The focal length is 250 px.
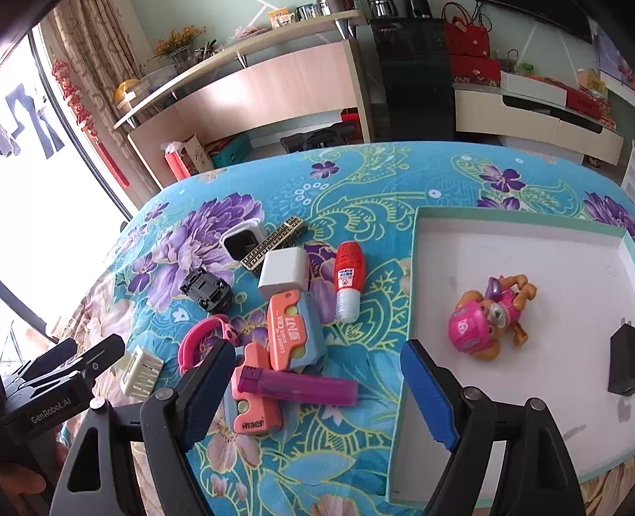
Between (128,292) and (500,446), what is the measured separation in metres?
0.463

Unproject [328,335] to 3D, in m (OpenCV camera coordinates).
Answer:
(0.009, 0.062, 0.194)

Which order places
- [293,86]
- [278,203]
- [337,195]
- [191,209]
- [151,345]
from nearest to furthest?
[151,345], [337,195], [278,203], [191,209], [293,86]

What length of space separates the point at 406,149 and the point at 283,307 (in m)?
0.293

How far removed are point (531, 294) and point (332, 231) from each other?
0.664 feet

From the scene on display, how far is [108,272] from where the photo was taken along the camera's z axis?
34.4 cm

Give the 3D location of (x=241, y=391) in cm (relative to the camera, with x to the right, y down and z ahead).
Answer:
(-5.2, 8.9, 14.7)

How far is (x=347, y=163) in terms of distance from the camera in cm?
34.1

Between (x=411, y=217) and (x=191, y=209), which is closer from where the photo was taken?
(x=411, y=217)

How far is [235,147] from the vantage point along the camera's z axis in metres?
1.525

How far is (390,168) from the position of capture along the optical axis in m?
0.311

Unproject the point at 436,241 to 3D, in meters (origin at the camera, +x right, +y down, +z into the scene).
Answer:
(0.113, -0.017, 0.220)

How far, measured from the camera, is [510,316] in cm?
13.0

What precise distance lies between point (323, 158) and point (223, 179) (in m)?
0.199

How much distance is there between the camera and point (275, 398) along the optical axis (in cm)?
15.7

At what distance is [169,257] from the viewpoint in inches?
12.67

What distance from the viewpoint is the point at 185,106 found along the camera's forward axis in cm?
129.9

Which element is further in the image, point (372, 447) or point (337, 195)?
point (337, 195)

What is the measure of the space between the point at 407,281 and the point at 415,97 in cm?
112.6

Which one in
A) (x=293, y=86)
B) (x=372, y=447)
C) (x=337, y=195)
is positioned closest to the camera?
(x=372, y=447)

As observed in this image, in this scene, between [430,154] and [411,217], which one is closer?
[411,217]

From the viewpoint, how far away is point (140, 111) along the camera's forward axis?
111.2 centimetres

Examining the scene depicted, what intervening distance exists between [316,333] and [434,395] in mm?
117
